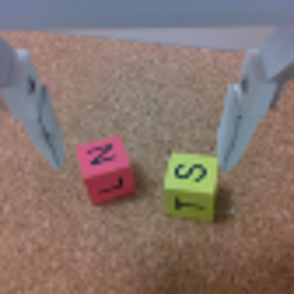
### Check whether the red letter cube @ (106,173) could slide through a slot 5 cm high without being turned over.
yes

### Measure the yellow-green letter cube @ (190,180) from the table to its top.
I'd say 3.5 cm.

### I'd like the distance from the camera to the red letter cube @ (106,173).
Its depth is about 26.2 cm.

